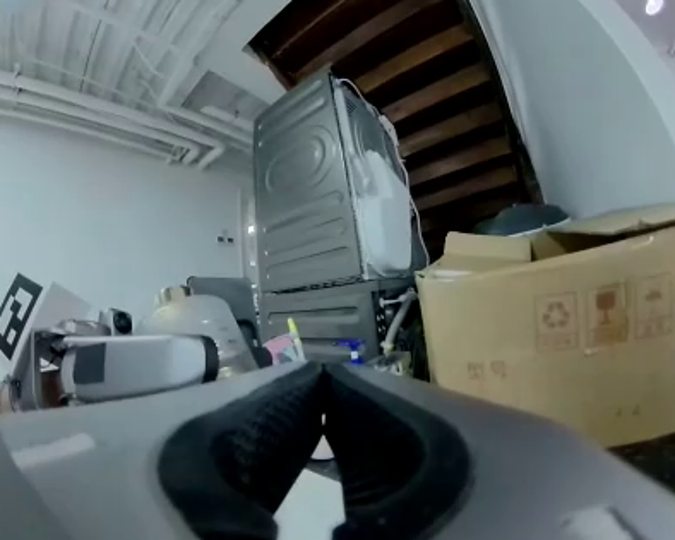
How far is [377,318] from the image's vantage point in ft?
2.413

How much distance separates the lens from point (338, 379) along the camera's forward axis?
10.2cm

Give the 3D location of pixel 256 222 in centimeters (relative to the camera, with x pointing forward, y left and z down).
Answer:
(103.1, 34.0, -19.7)

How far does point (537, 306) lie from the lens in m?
0.274

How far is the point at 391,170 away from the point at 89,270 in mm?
2157

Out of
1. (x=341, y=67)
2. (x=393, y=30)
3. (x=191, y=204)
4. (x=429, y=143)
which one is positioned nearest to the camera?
(x=393, y=30)

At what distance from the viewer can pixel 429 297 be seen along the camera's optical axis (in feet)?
1.202

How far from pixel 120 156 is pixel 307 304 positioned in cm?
225.9

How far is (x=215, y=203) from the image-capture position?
242.2 cm

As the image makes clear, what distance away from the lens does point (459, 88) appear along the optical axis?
130.1 centimetres

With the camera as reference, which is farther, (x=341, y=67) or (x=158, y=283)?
(x=158, y=283)

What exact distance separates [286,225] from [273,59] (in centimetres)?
132.1

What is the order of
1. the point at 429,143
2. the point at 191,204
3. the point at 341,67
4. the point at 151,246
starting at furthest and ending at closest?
the point at 191,204
the point at 151,246
the point at 429,143
the point at 341,67

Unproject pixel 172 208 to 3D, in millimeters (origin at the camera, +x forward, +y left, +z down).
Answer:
(2063, 1518, -537)

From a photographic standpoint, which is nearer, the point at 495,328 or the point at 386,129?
the point at 495,328

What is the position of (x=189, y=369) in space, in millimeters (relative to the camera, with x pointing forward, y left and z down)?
(98, 62, 44)

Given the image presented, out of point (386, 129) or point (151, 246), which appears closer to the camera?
point (386, 129)

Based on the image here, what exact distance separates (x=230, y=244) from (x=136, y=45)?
192.6 cm

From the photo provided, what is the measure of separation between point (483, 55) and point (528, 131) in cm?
70.0

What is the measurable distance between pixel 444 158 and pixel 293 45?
4.450 feet

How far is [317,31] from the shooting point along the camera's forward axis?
1.190 meters

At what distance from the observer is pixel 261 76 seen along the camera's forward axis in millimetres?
1458

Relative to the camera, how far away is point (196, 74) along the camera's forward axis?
1.313m
